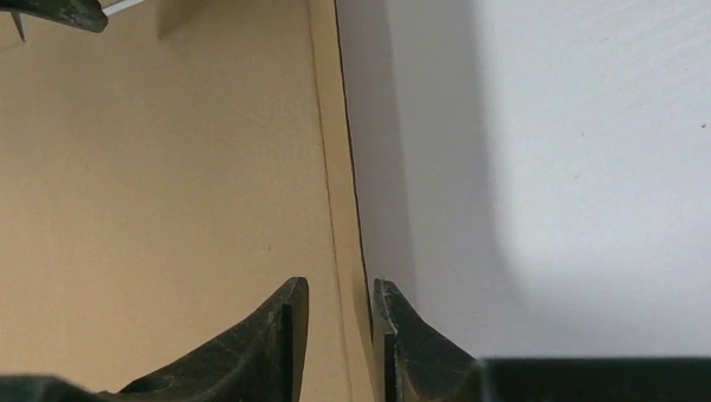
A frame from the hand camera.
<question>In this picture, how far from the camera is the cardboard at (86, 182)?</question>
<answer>I'd say 26.7 cm.</answer>
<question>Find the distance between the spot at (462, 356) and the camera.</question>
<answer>The depth is 8.5 cm.</answer>
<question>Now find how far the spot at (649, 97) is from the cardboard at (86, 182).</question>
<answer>approx 25.6 cm</answer>
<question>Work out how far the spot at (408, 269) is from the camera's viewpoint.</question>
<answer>Roughly 18.9 cm from the viewpoint.</answer>
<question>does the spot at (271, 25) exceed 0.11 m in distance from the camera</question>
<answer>yep</answer>
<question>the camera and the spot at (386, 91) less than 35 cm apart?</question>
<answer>yep</answer>
